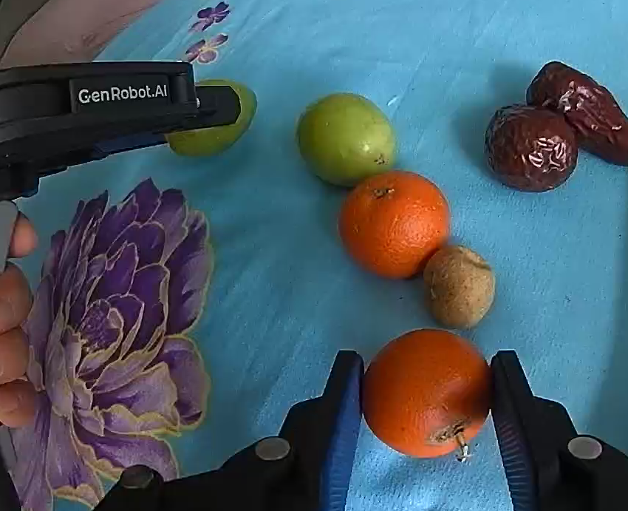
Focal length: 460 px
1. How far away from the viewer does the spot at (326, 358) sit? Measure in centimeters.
15.5 centimetres
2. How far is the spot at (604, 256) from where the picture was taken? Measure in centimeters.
13.3 centimetres
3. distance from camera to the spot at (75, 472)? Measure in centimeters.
17.2 centimetres
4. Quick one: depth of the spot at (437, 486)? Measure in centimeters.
11.8 centimetres
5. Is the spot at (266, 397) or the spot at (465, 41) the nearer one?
the spot at (266, 397)
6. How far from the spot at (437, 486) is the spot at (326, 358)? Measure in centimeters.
5.8 centimetres
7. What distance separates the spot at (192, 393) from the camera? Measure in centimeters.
16.9 centimetres
